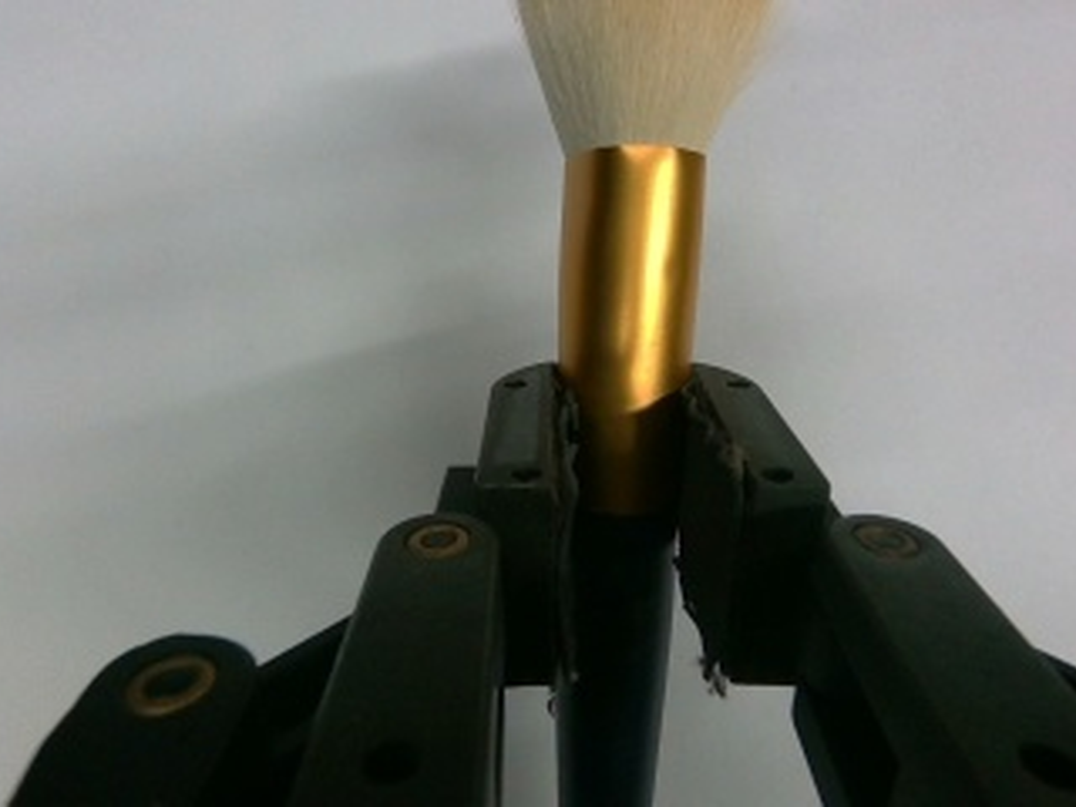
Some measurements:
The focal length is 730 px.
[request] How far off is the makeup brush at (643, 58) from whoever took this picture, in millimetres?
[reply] 72
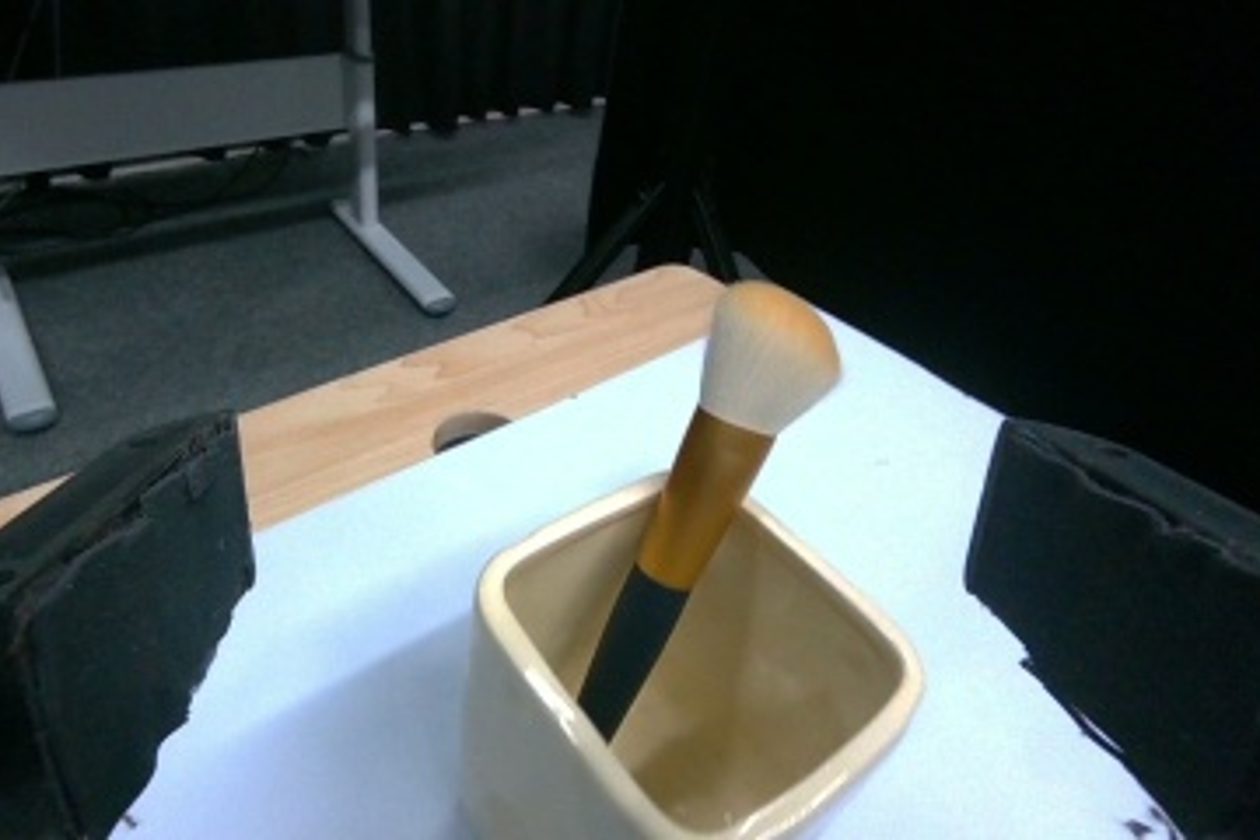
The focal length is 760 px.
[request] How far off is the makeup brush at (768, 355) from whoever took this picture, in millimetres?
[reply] 174
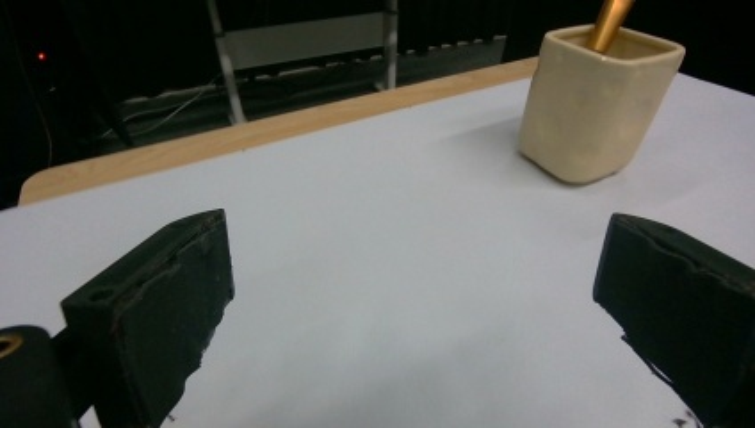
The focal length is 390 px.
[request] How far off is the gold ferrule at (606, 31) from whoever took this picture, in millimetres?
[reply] 326
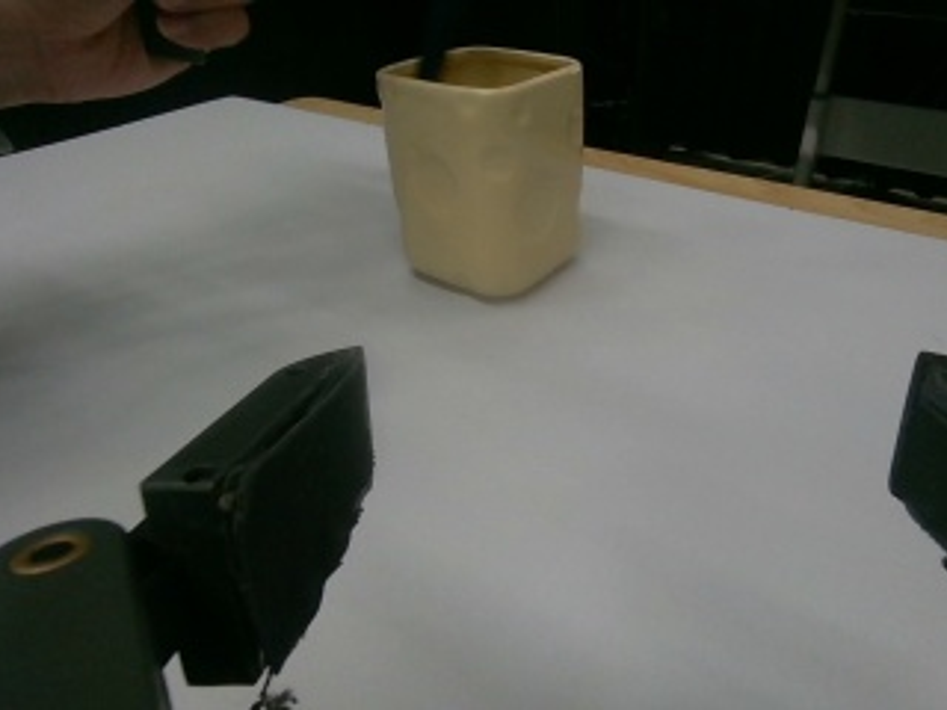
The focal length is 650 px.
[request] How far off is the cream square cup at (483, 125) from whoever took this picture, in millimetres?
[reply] 287
